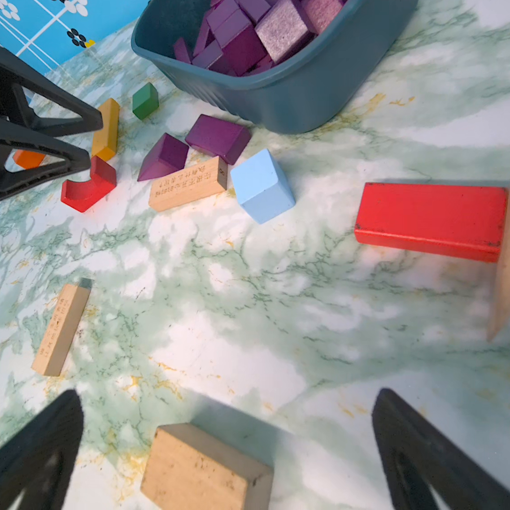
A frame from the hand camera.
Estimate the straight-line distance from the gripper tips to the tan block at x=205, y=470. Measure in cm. Straight-line range from the fingertips to the tan block at x=205, y=470: 7 cm.
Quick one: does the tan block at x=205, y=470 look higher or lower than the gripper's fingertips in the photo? In the photo, the tan block at x=205, y=470 appears lower than the gripper's fingertips.
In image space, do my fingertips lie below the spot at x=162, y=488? No.
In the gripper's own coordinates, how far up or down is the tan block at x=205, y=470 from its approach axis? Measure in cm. The gripper's vertical error to the tan block at x=205, y=470, expressed in its own frame, is 7 cm down.
